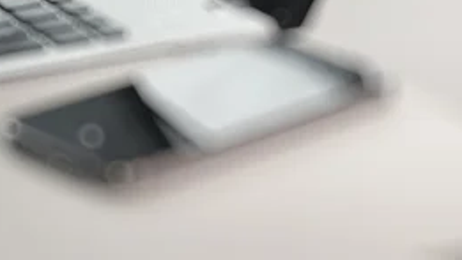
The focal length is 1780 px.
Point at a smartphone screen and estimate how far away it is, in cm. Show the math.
Pixel: (188, 110)
Edge pixels: (18, 149), (369, 78)
Span in the image = √((369 - 18)² + (149 - 78)²) = 358 px
Actual span ≈ 11.4 cm
Depth = focal length · actual span / span in the image = 1780 · 11.4 / 358 = 56.7 cm
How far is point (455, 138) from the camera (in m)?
0.567
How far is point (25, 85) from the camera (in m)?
0.599
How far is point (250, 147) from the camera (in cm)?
55.5
